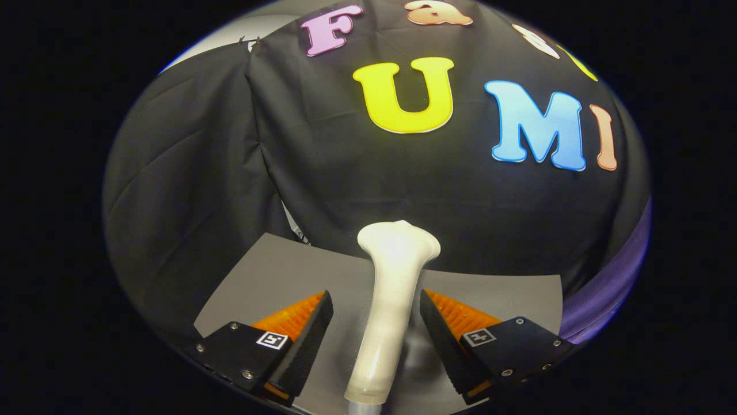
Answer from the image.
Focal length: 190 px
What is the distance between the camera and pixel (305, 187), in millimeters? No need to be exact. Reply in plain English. That's 772 mm.
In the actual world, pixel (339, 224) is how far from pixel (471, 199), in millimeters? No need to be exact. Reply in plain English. Just about 570 mm.
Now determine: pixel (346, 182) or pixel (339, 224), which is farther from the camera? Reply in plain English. Pixel (339, 224) is the farther one.
